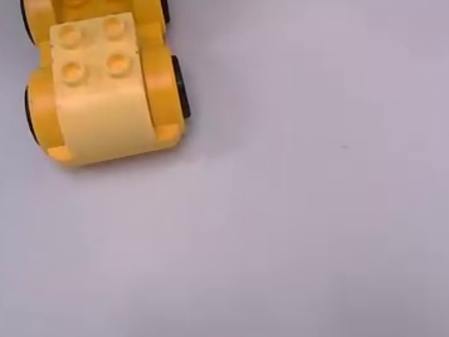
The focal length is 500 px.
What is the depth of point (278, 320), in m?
0.179
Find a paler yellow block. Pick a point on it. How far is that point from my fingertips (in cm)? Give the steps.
Where the fingertips would meet: pixel (231, 277), depth: about 9.5 cm
Paler yellow block: pixel (105, 96), depth: about 17.5 cm
Ahead = object depth - fingertip depth = 17.5 - 9.5 = 8.0 cm
Right of the fingertips: about -4.4 cm
Down from the fingertips: about -3.5 cm
Total distance = sqrt(ahead^2 + right^2 + down^2) = sqrt(8.0^2 + (-4.4)^2 + (-3.5)^2) = 9.8 cm
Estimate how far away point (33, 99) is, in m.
0.179
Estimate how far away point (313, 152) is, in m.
0.206
